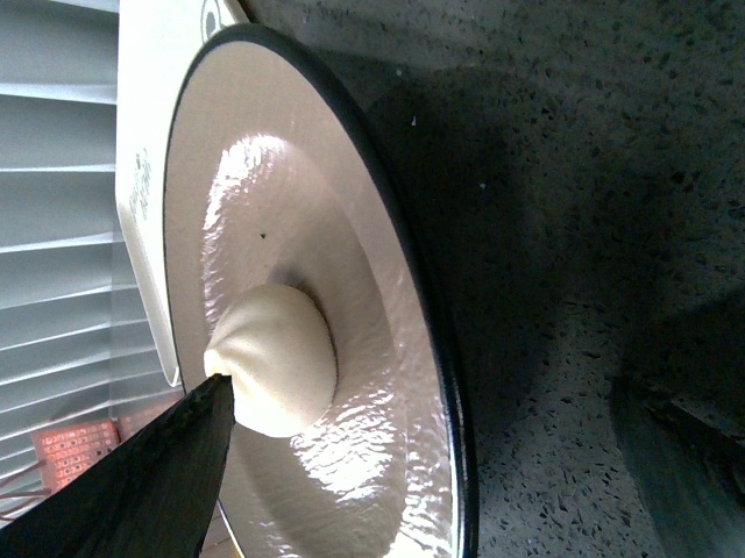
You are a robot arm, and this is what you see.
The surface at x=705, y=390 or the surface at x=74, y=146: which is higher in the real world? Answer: the surface at x=74, y=146
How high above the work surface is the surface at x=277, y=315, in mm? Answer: 37 millimetres
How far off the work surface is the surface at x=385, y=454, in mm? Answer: 19 millimetres
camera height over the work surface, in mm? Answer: 100 millimetres
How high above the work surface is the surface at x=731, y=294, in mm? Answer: 0 millimetres
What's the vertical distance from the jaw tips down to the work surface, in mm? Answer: 39 millimetres
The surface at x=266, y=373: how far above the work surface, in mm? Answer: 45 millimetres
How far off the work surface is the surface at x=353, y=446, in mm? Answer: 19 millimetres
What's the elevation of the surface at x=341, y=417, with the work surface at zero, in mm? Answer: 19 millimetres
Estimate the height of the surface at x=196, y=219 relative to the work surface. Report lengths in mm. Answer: 35 millimetres
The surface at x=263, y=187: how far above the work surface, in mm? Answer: 24 millimetres
